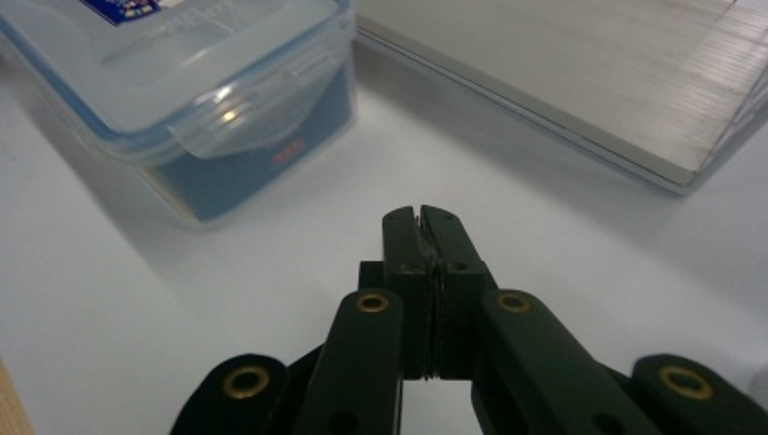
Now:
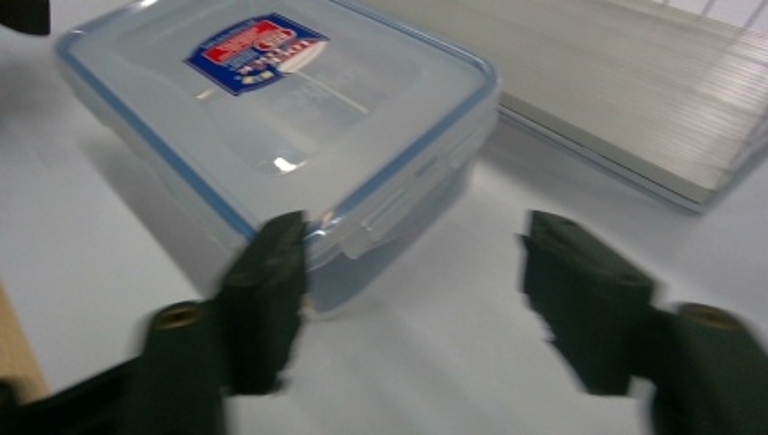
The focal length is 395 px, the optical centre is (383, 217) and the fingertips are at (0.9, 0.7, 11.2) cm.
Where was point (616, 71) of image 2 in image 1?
[602, 50]
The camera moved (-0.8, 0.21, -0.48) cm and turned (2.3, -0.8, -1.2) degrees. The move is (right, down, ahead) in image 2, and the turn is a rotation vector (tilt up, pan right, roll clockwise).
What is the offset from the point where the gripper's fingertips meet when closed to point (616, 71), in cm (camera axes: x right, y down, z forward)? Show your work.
Same point in image 1: (602, 50)
Lens distortion: small
Without the rotation = (602, 50) rotated by (-2.3, 0.8, 1.2) degrees = (609, 72)
Parallax in x = 609 - 616 = -7 px, too small to triangulate
Depth by eye ≈ 23.7 cm
Right of the camera = (x - centre x) * depth / focal length = (616 - 383) * 23.7 / 395 = 14.0 cm
Down from the camera = (y - centre y) * depth / focal length = (71 - 217) * 23.7 / 395 = -8.8 cm
From the fingertips = (right, down, depth) - fingertips = (14.0, -8.8, 23.7) - (0.9, 0.7, 11.2) = (13.1, -9.5, 12.5) cm
Between the fingers? no
